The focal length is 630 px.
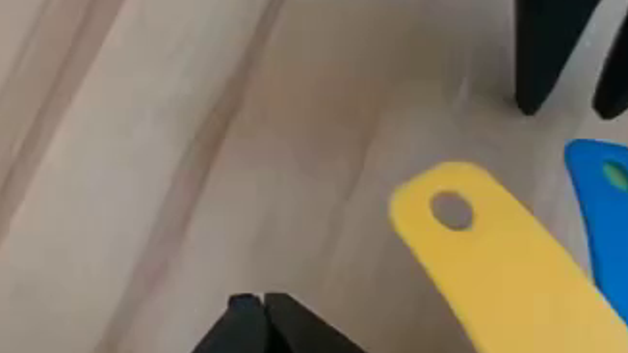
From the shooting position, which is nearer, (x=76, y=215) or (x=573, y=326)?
(x=573, y=326)

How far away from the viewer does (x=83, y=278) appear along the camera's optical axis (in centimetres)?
16.9

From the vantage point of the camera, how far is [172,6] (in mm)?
203

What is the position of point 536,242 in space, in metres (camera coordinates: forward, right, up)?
(0.150, 0.048, -0.015)

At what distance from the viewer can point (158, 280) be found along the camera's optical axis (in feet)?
0.584

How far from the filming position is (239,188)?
0.196 metres

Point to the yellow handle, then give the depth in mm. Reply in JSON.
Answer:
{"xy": [521, 315], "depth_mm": 140}

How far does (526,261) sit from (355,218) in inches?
2.83

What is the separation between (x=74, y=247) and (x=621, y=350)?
13.7 cm

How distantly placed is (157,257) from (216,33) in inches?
3.06

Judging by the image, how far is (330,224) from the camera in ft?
0.675

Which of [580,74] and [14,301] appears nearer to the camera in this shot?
[14,301]

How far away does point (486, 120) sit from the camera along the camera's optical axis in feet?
0.796

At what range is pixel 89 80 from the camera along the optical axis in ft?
0.608

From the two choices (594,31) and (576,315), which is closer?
(576,315)

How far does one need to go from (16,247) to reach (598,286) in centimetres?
15.0

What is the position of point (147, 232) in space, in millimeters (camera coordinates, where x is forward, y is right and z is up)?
(180, -50, -17)

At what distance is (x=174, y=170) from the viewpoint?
0.620 ft
